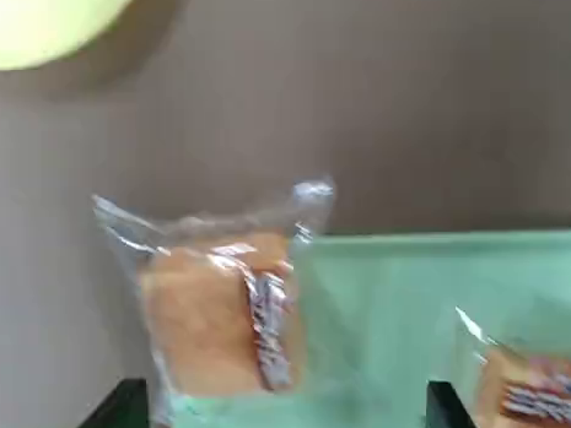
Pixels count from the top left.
Operator check: the yellow plate at (11, 0) left or right of TCP?
Left.

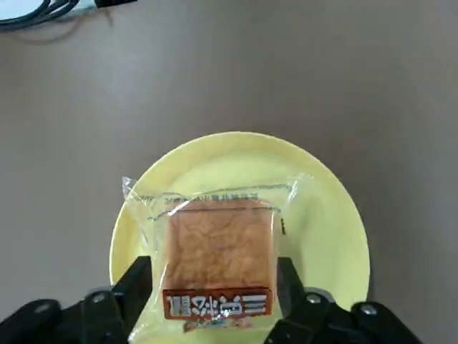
Operator check: the yellow plate at (326, 246) left or right of TCP?
Right.

